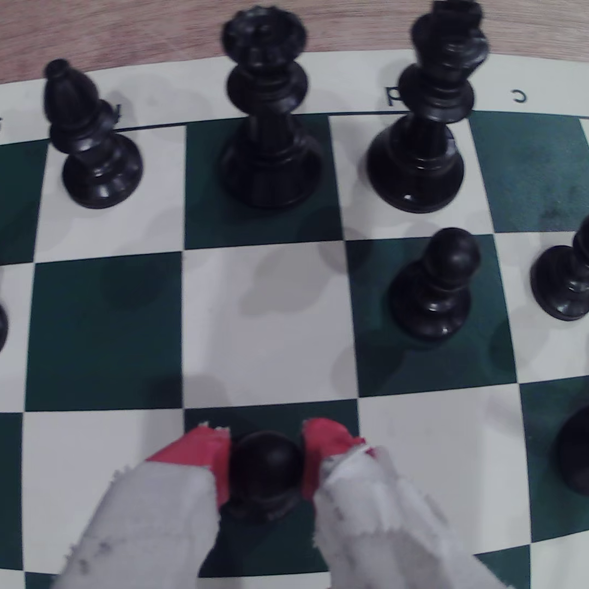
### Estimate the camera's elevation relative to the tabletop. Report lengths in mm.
140 millimeters.

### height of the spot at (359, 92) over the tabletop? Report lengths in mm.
0 millimeters.

